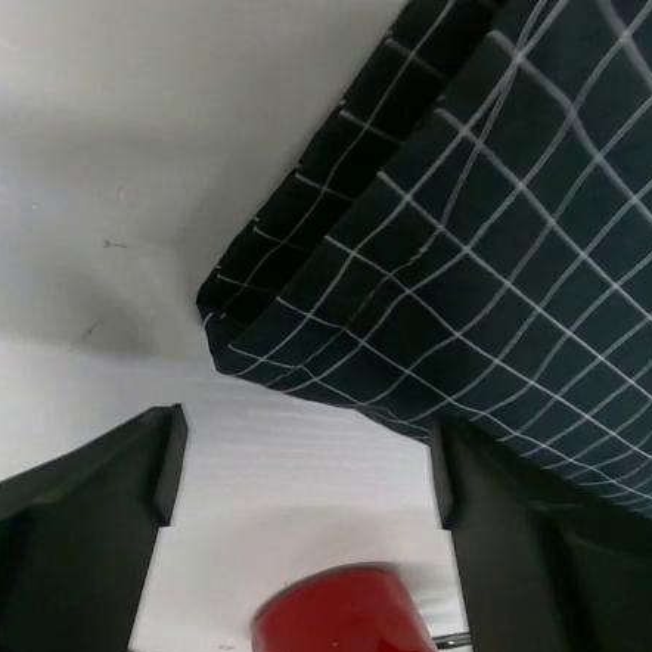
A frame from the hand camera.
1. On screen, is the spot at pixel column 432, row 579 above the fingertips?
No.
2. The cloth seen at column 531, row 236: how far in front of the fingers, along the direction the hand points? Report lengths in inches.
About 1.6 inches along the axis.
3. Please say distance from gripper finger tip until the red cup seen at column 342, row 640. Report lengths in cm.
Close to 14.1 centimetres.
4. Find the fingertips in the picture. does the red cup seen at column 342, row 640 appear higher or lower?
In the picture, the red cup seen at column 342, row 640 appears lower than the fingertips.
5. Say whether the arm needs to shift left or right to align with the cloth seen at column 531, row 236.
right
